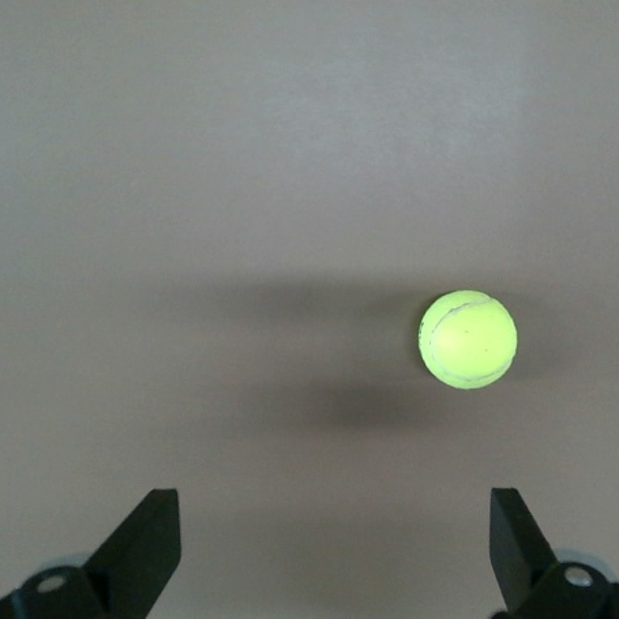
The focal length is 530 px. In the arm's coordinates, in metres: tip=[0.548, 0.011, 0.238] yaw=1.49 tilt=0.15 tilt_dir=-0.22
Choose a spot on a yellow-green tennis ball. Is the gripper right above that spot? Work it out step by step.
Yellow-green tennis ball: at (466, 329)
Where the gripper would land: (361, 306)
Gap right in the image: about 0.070 m
Gap up in the image: about -0.002 m
Image right, in the arm's axes = (cos(yaw), sin(yaw)) = (cos(1.49), sin(1.49)) = (0.081, 0.997)
Image up, in the arm's axes = (-sin(yaw), cos(yaw)) = (-0.997, 0.081)
Move = gap right * image right + gap up * image up = 0.070 * (0.081, 0.997) + (-0.002) * (-0.997, 0.081) = (0.008, 0.070) m
Target = tip + move = (0.548, 0.011) + (0.008, 0.070) = (0.556, 0.081) m
Length of the move = sqrt(0.008^2 + 0.070^2) = 0.070 m
Lined up (within 0.02 m)? 0.070 >= 0.02, so no
